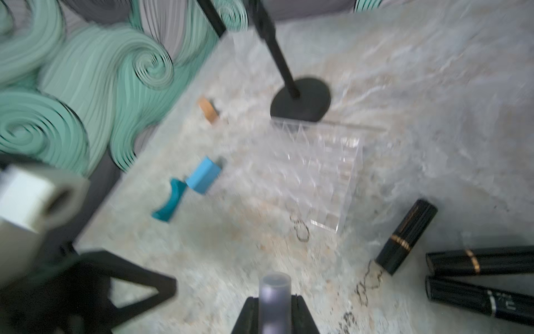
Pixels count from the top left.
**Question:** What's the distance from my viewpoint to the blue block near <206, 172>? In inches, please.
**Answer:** I'd say 12.6 inches.

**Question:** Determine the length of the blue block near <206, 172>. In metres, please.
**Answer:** It's 0.055 metres long.

